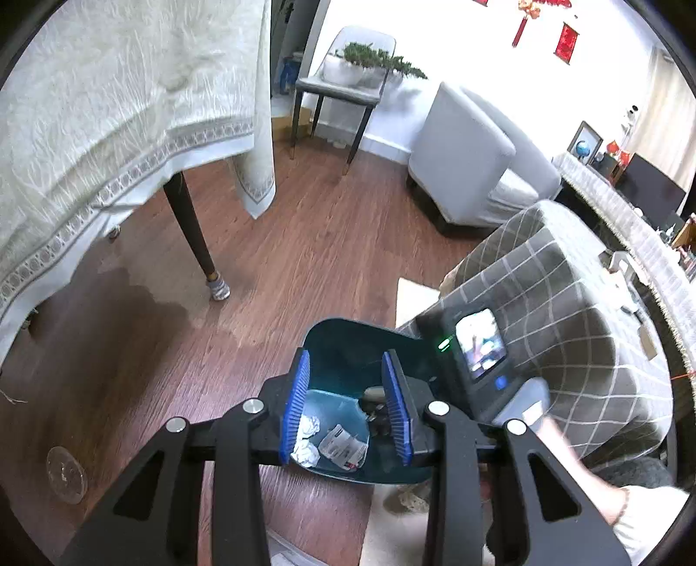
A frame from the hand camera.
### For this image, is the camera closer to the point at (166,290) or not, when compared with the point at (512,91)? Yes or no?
yes

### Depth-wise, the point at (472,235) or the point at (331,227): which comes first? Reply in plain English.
Out of the point at (472,235) and the point at (331,227), closest to the camera is the point at (331,227).

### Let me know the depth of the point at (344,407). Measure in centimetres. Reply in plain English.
From the viewpoint of this photo, the point at (344,407) is 57.7 cm away.

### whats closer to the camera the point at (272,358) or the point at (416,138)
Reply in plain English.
Of the point at (272,358) and the point at (416,138), the one in front from the camera's view is the point at (272,358).

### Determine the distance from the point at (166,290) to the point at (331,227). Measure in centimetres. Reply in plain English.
The distance from the point at (166,290) to the point at (331,227) is 61.8 cm.

